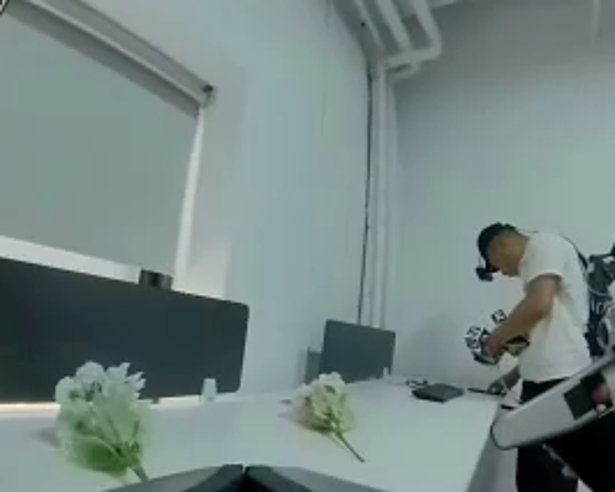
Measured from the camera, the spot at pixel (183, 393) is 68.8 centimeters away.
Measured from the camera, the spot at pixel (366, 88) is 214.1 centimeters away.
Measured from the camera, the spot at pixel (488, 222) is 191.5 centimeters away.
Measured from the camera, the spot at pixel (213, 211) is 102.8 centimeters away.
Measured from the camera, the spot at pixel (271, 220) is 117.5 centimeters away.
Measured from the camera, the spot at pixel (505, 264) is 144.6 centimeters away.
